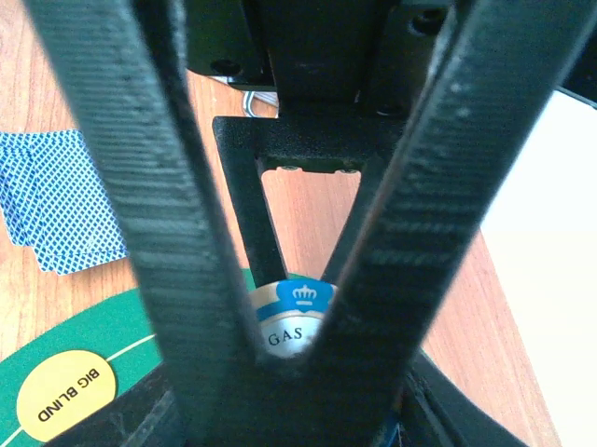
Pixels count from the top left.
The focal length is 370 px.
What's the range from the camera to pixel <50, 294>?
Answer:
Approximately 232 millimetres
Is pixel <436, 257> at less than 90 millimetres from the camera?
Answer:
Yes
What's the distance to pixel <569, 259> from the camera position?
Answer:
Approximately 447 millimetres
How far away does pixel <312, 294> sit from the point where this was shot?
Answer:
Approximately 73 millimetres
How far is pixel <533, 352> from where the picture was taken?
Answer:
Approximately 472 millimetres
